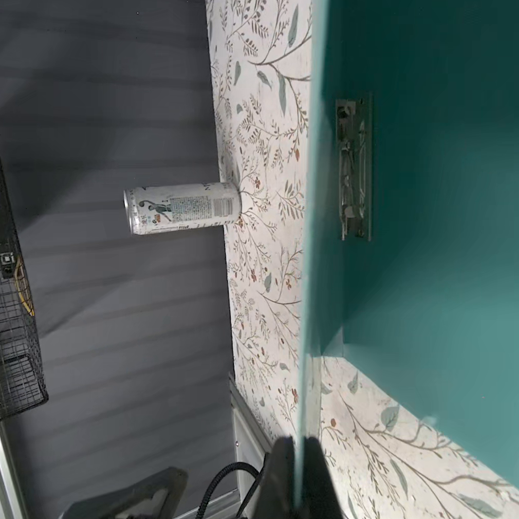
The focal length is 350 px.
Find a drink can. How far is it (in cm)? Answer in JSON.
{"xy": [183, 208], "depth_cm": 45.2}
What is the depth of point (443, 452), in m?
0.225
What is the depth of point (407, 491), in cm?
26.4
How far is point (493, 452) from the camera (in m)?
0.190
